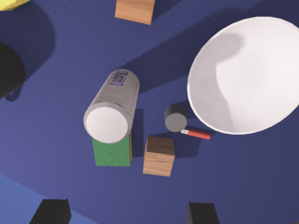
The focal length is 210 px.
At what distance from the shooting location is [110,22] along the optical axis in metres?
0.303

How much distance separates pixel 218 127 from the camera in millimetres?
334

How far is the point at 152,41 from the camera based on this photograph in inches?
12.36

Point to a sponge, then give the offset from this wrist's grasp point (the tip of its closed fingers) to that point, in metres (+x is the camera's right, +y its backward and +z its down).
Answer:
(113, 153), offset (-0.055, -0.283, 0.029)

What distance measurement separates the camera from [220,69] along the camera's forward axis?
327 mm

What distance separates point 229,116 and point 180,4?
7.46 inches

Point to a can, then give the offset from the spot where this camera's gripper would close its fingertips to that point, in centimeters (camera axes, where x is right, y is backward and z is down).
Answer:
(113, 107), offset (-2.8, -12.0, -4.9)

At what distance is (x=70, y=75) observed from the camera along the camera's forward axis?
34.2 cm

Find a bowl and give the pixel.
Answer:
(247,76)

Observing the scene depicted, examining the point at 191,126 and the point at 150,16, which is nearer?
the point at 150,16

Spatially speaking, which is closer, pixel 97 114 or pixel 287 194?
pixel 97 114

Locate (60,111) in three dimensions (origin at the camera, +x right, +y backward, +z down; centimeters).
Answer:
(-15.8, -37.3, 0.0)

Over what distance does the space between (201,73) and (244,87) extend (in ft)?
0.256

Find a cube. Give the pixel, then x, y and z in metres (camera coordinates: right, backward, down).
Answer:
(135, 10), at (-0.017, -0.254, -0.123)

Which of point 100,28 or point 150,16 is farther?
point 100,28

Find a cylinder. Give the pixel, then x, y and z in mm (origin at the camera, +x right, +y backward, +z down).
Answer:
(175,118), at (41, -334, 10)

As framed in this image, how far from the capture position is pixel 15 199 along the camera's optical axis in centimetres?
160.7

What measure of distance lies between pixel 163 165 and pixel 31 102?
25.6 cm

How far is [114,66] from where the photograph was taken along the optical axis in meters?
0.333

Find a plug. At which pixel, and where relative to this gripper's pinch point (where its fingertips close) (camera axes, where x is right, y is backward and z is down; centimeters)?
(196, 133), offset (9.4, -27.6, -0.6)

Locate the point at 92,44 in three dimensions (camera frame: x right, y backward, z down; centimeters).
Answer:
(-8.6, -31.8, -10.3)

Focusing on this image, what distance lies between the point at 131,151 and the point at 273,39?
0.953 feet

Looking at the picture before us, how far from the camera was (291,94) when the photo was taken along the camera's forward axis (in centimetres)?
31.5
